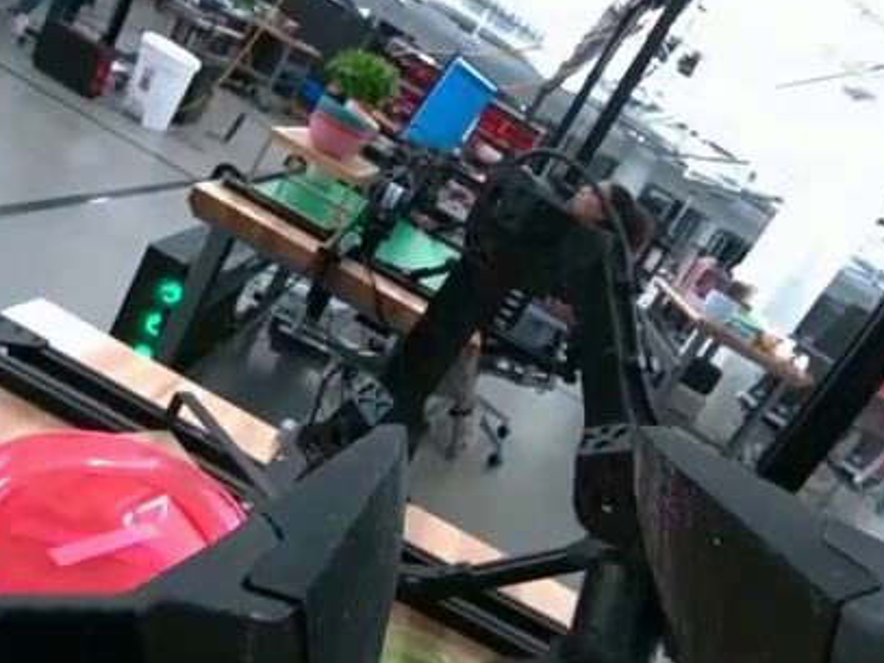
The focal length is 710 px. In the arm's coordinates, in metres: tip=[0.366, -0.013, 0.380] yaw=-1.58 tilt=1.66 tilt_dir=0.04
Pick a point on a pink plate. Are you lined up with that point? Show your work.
Pink plate: pixel (72, 516)
Where the gripper would land, going straight down: below the image
Error right in the image ≈ -0.126 m
Error up in the image ≈ 0.240 m
Image right, in the arm's axes = (cos(yaw), sin(yaw)) = (cos(-1.58), sin(-1.58)) = (-0.009, -1.000)
Image up, in the arm's axes = (-sin(yaw), cos(yaw)) = (1.000, -0.009)
Move = error right × image right + error up × image up = -0.126 × (-0.009, -1.000) + 0.240 × (1.000, -0.009) = (0.241, 0.124) m
Goal = tip + move = (0.366, -0.013) + (0.241, 0.124) = (0.607, 0.111) m
Distance to move = √(0.241² + 0.124²) = 0.271 m
Lined up (within 0.02 m)? 0.271 ≥ 0.02, so no
